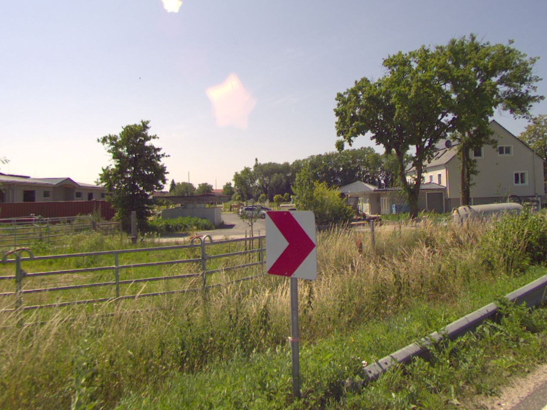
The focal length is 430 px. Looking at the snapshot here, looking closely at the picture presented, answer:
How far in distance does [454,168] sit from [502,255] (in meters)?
43.8

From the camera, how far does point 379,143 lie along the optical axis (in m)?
40.6

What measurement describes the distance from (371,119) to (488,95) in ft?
33.1

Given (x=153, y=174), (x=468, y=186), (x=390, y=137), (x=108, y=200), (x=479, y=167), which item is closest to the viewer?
(x=108, y=200)

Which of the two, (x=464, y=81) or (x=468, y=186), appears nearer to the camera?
(x=464, y=81)

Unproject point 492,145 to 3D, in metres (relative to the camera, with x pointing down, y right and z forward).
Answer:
(-6.62, 25.07, 49.81)

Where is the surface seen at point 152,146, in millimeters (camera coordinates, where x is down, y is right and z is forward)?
(-4413, -9531, 33071)

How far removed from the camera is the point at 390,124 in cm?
4039

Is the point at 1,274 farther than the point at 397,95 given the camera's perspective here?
No

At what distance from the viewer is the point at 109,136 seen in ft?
107

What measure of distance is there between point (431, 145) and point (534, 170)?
63.1 ft

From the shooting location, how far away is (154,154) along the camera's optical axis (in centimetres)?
3331

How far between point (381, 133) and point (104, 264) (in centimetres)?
3087

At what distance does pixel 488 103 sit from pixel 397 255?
87.7 ft

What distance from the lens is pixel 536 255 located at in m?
10.1

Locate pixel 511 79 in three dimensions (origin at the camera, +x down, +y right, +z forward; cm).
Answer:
(-1141, 2254, 4100)

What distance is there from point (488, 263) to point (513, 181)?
4636cm

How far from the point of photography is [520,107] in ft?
123

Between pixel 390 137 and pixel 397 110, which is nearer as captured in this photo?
pixel 397 110

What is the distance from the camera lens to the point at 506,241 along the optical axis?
31.9 feet

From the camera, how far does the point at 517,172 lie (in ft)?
164

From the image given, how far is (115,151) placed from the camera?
32079 mm

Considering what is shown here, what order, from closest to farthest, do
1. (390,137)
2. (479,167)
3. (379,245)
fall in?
(379,245), (390,137), (479,167)
